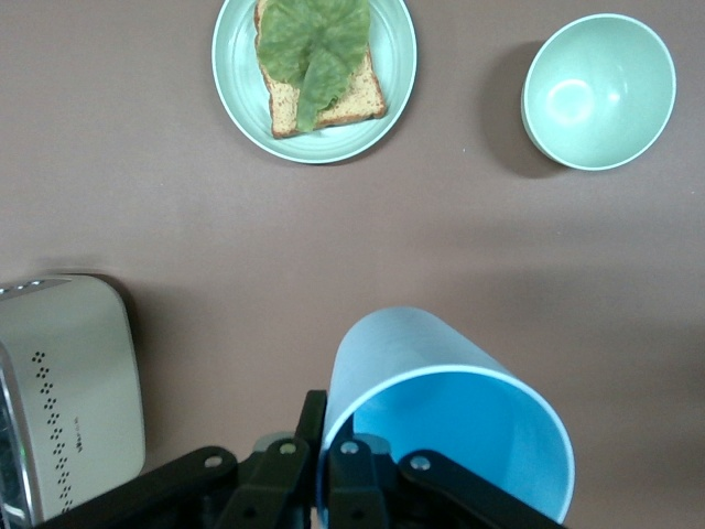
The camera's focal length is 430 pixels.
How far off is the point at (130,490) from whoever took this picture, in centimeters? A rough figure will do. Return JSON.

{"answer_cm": 10}

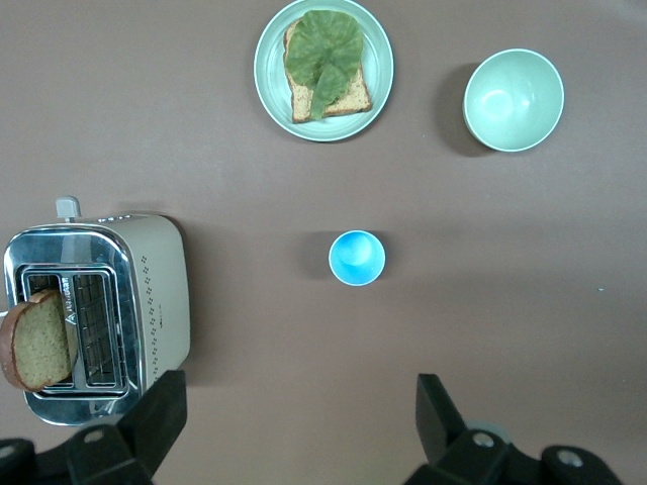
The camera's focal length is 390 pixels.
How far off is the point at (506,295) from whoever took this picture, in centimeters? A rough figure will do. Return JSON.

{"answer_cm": 63}

